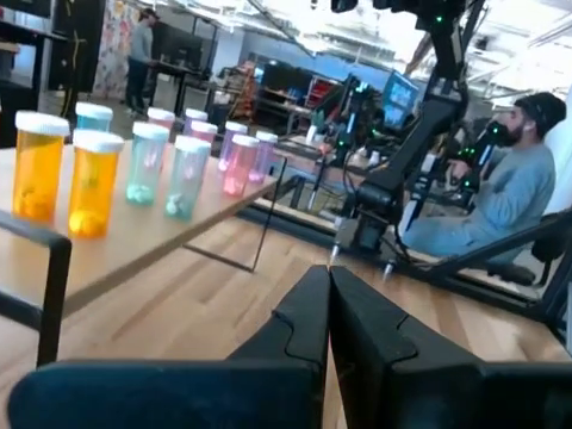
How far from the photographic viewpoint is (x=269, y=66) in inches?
165.73

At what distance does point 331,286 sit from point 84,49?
4315mm

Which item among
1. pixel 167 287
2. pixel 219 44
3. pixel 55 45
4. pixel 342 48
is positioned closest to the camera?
pixel 167 287

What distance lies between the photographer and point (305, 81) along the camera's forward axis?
162.50 inches

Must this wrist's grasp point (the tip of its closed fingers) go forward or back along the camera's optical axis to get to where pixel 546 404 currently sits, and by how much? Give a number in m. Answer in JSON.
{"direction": "back", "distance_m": 0.074}

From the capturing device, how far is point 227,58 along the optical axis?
431.7 centimetres

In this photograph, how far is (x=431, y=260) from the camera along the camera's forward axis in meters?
0.831

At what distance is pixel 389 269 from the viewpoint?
0.730 meters

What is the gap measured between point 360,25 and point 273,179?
389.2cm

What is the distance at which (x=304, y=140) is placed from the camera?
232.1cm

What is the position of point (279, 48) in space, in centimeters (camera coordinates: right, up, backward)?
(-6.8, 178.6, -415.7)

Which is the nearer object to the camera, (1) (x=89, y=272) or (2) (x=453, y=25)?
(1) (x=89, y=272)

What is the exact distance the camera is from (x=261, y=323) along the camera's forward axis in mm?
466

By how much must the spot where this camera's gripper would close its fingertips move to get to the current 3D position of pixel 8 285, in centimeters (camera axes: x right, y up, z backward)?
(-14.2, -1.3, -7.2)

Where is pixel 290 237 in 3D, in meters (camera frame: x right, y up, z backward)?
(0.009, -0.046, -0.768)

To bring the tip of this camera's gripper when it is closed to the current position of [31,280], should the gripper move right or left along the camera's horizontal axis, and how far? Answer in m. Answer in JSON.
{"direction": "left", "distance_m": 0.136}

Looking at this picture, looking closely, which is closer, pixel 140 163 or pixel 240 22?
pixel 140 163

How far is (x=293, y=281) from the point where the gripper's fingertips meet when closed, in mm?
490

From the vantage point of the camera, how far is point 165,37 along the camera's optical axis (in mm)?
4367

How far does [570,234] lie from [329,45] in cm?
375.0

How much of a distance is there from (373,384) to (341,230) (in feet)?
2.469

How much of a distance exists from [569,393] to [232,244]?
638mm

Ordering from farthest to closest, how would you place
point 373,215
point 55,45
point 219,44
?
1. point 219,44
2. point 55,45
3. point 373,215

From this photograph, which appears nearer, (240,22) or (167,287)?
(167,287)

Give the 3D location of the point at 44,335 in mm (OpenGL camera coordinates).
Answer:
(-108, -54, -175)

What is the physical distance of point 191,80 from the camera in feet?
14.512

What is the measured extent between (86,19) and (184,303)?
4.073 meters
